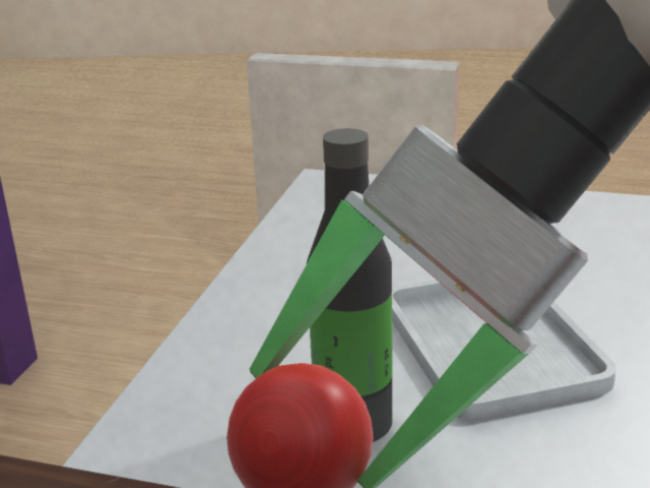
Input: Of the spot at pixel x=340, y=408 and the spot at pixel x=383, y=261, which lies nearer to the camera?
Output: the spot at pixel x=340, y=408
Input: What distance separates the spot at pixel x=461, y=312 from the camera?
Output: 85 cm
Input: Work out how far the spot at pixel x=12, y=326 is from the camera's viewpoint.
Output: 193 cm
Input: how far the spot at pixel x=363, y=278 from the spot at pixel x=383, y=261
Output: 2 cm
Input: What distance is the spot at pixel x=372, y=401 from the camera at?
Output: 68 cm
Input: Please give distance of the spot at pixel x=461, y=312 from the spot at pixel x=12, y=326.
Output: 132 cm
Input: From the camera, how far is the spot at pixel x=363, y=278?
Output: 63 cm
Input: Along the viewing direction, how far away is the spot at pixel x=111, y=207?
Output: 274 cm
